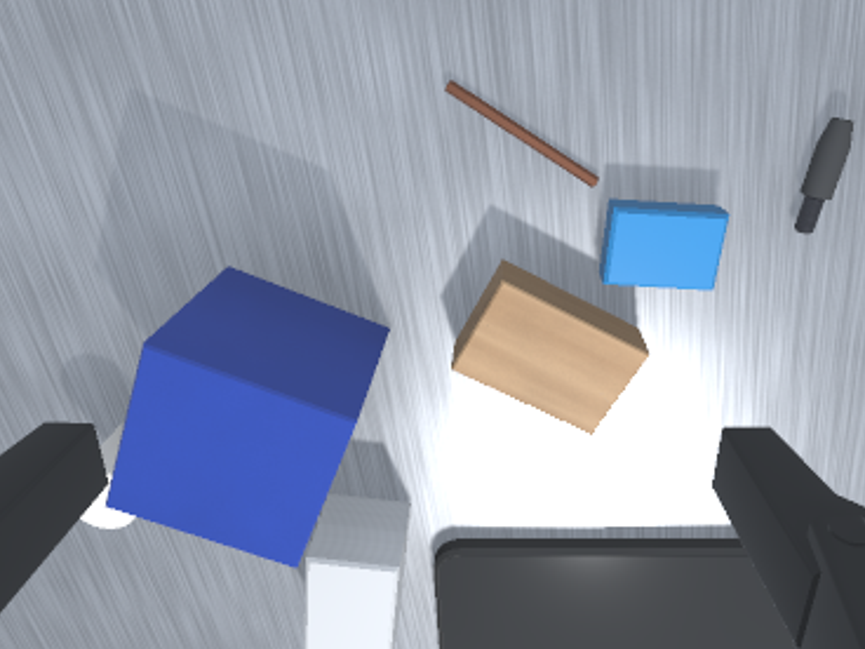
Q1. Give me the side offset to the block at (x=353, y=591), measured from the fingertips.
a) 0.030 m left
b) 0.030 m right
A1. a) 0.030 m left

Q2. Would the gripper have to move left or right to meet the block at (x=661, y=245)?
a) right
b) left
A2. a) right

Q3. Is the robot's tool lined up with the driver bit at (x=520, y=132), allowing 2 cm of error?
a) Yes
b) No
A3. b) No

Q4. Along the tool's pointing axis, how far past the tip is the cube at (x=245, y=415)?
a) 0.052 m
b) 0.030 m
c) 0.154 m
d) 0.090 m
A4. a) 0.052 m

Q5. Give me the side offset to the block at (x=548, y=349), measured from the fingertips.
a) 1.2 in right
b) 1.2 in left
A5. a) 1.2 in right

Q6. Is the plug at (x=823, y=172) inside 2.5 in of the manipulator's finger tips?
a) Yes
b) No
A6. b) No

